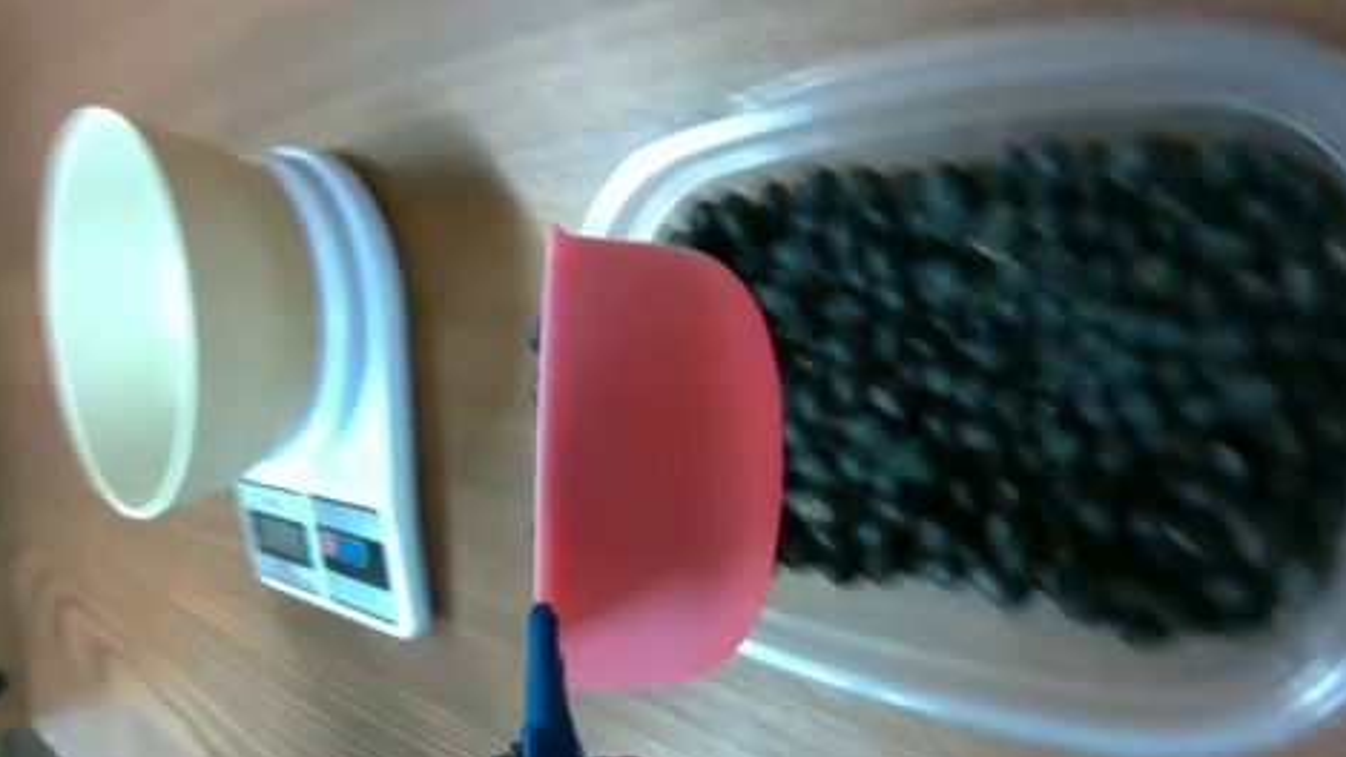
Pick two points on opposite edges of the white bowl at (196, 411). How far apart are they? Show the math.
Physical size ≈ 13.9 cm
Opposite edges: (160, 130), (201, 495)
Size in the image = √((201 − 160)² + (495 − 130)²) = 367 px
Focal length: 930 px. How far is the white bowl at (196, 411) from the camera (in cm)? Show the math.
Depth = focal length × physical size ÷ size in the image = 930 × 13.9 ÷ 367 = 35.2 cm
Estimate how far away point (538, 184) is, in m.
0.34
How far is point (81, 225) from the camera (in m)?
0.43
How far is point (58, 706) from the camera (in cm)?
98.4
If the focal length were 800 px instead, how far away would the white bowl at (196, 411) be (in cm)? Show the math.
Depth = focal length × physical size ÷ size in the image = 800 × 13.9 ÷ 367 = 30.3 cm
